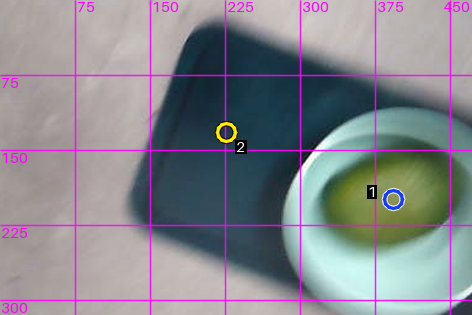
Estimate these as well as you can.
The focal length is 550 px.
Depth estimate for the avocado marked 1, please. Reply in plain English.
The avocado marked 1 appears at a camera distance of 31.8cm.
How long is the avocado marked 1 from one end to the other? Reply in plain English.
Along its longest axis, the avocado marked 1 measures 8.1cm.
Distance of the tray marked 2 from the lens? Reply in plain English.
The tray marked 2 lies at roughly 37.8cm from the camera.
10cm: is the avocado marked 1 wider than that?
nope
